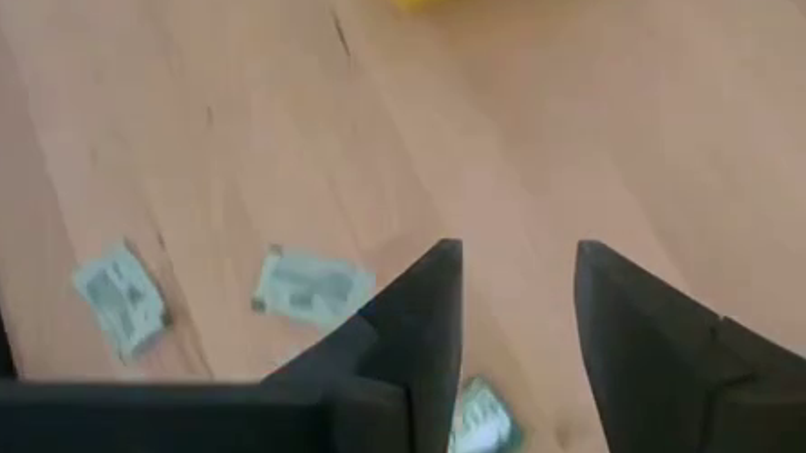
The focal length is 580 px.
Q1. how far do I still have to push forward to be even with the loose sachet near <477, 423>
Measure in mm. A rough figure will do.
A1. around 124 mm

Q2. how much left or right till im lined up with the loose sachet near <477, 423>
Measure in mm. A rough figure will do.
A2. left 3 mm

Q3. In the wrist camera's image, what's the vertical gap between the loose sachet near <477, 423> and the gripper's pointing direction in mm? A rough figure will do.
A3. down 153 mm

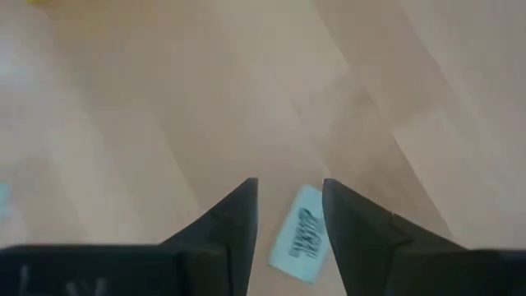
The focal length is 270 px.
Q4. how far do I still have to push forward to be even with the single sachet near <300, 234>
Measure in mm. A rough figure will do.
A4. around 53 mm

Q5. how much left or right till im lined up with the single sachet near <300, 234>
Measure in mm. A rough figure will do.
A5. right 15 mm

Q6. In the wrist camera's image, what's the vertical gap between the single sachet near <300, 234> and the gripper's pointing direction in mm? A rough figure will do.
A6. down 64 mm

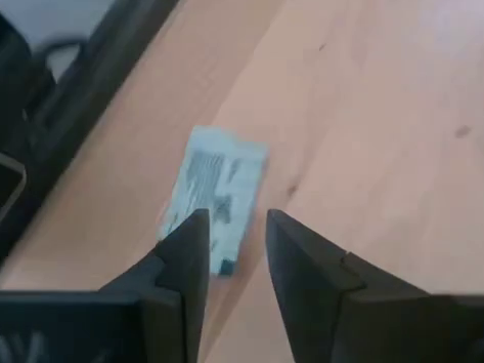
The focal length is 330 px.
Q7. how far do I still have to push forward to be even with the single sachet
Measure in mm. A rough figure will do.
A7. around 36 mm

Q8. how much left or right till im lined up with the black frame rail
Measure in mm. A rough figure will do.
A8. left 75 mm

Q9. In the wrist camera's image, what's the vertical gap between the black frame rail and the gripper's pointing direction in mm? A rough figure will do.
A9. up 41 mm

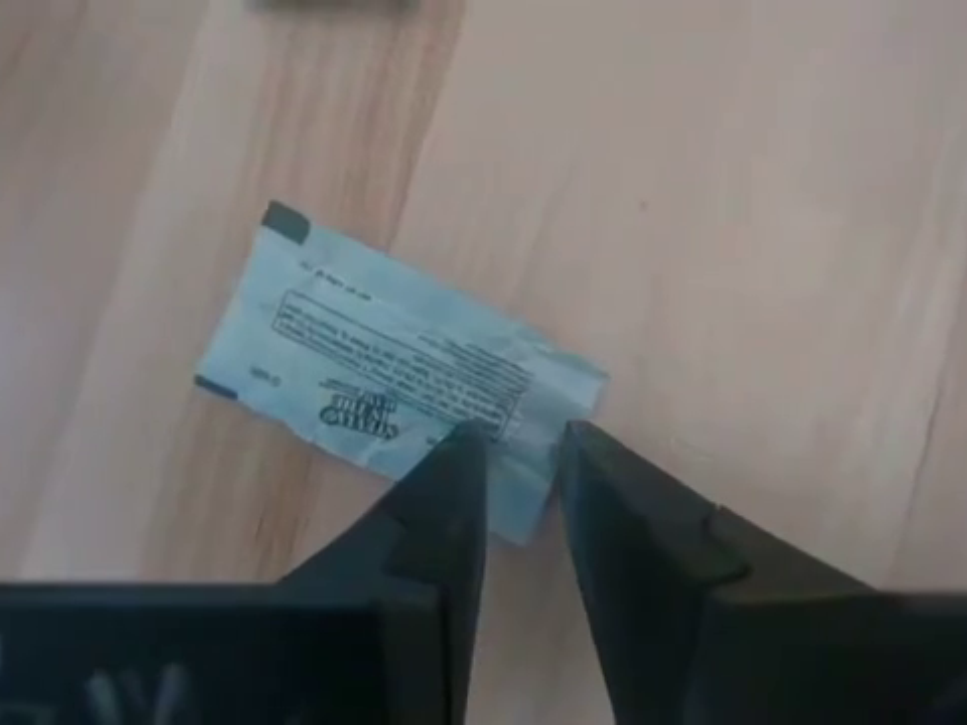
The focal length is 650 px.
Q10. how much left or right till im lined up with the sachet
Measure in mm. A rough figure will do.
A10. left 18 mm

Q11. In the wrist camera's image, what's the vertical gap between the sachet and the gripper's pointing direction in mm? A rough figure will do.
A11. up 26 mm

